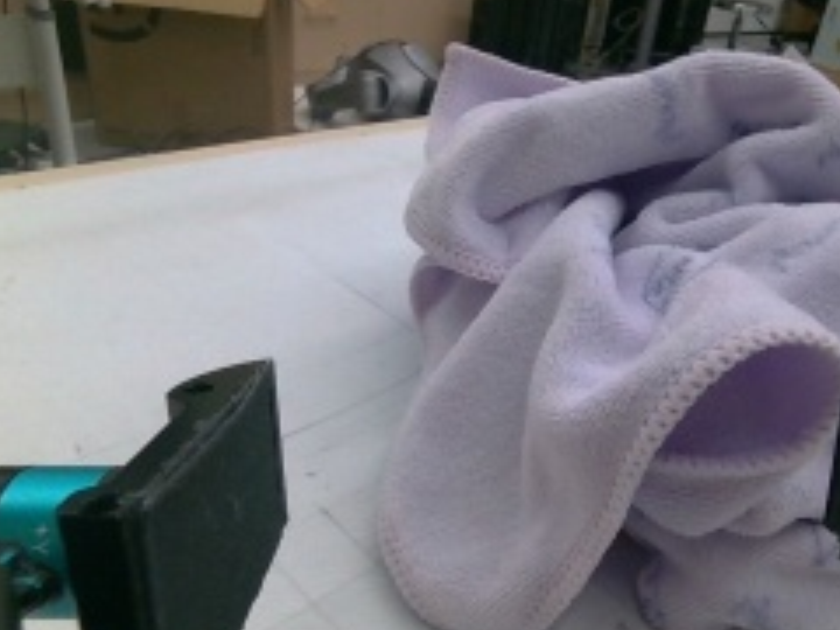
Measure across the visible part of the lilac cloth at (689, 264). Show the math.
Real span ≈ 13.8 cm
Edge pixels: (656, 623), (709, 55)
Span in the image = √((709 - 656)² + (623 - 55)²) = 570 px
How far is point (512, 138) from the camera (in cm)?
18.7
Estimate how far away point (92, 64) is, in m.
2.108
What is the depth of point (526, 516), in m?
0.166
